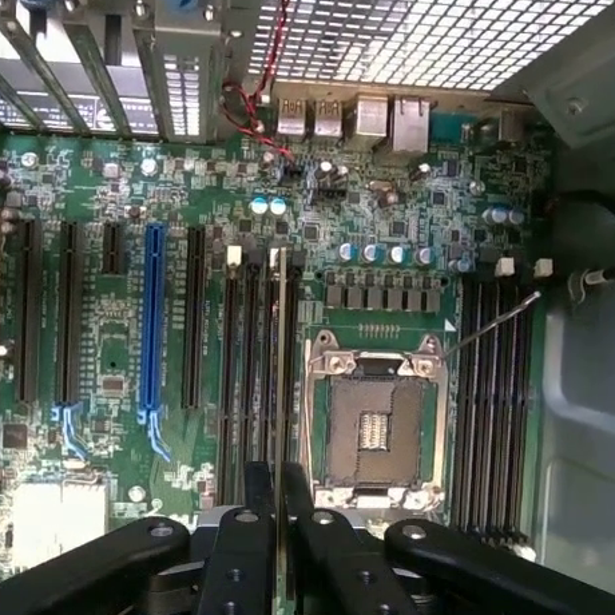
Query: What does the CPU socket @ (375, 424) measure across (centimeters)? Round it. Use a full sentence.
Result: To fit around the CPU socket @ (375, 424), the fingers should spread 8 centimeters.
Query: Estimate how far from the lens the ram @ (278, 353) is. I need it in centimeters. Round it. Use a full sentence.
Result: Looking through the camera, the ram @ (278, 353) is about 27 centimeters away.
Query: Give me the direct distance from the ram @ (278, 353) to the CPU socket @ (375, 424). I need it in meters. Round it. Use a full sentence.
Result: A straight line from the ram @ (278, 353) to the CPU socket @ (375, 424) would be 0.06 meters long.
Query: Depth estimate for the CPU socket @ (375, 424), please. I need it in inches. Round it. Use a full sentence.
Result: The distance from the camera to the CPU socket @ (375, 424) is 11 inches.
